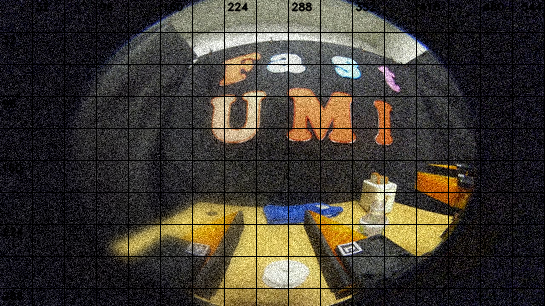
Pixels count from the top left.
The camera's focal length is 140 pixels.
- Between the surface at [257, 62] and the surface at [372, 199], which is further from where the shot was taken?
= surface at [257, 62]
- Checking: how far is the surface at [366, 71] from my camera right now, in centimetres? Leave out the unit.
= 60.1
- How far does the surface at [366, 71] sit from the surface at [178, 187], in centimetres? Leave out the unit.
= 154.2
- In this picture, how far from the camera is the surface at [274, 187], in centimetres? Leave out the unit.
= 67.6
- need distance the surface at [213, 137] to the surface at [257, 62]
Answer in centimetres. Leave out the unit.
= 60.6
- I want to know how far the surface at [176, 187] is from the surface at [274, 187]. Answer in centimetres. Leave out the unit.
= 63.1
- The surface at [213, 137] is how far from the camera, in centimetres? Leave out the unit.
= 69.9
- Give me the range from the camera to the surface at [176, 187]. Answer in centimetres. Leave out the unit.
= 69.6
